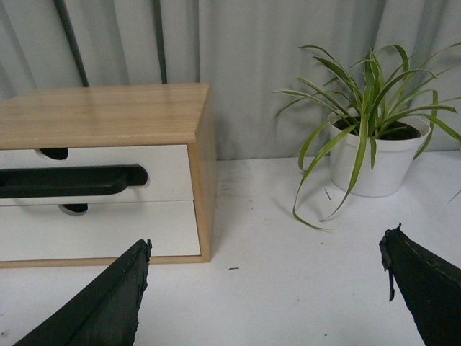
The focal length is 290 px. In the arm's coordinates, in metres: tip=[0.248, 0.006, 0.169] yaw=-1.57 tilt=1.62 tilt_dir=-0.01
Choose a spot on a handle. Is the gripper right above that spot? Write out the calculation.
Handle: at (72, 180)
Spot straight below the gripper: below the picture
Gap right in the picture ≈ -0.193 m
Gap up in the picture ≈ 0.210 m
Picture right, in the arm's axes = (cos(yaw), sin(yaw)) = (cos(-1.57), sin(-1.57)) = (0.001, -1.000)
Picture up, in the arm's axes = (-sin(yaw), cos(yaw)) = (1.000, 0.001)
Move = gap right × picture right + gap up × picture up = -0.193 × (0.001, -1.000) + 0.210 × (1.000, 0.001) = (0.210, 0.193) m
Goal = tip + move = (0.248, 0.006) + (0.210, 0.193) = (0.458, 0.199) m
Distance to move = √(0.210² + 0.193²) = 0.285 m
Lined up (within 0.02 m)? 0.285 ≥ 0.02, so no
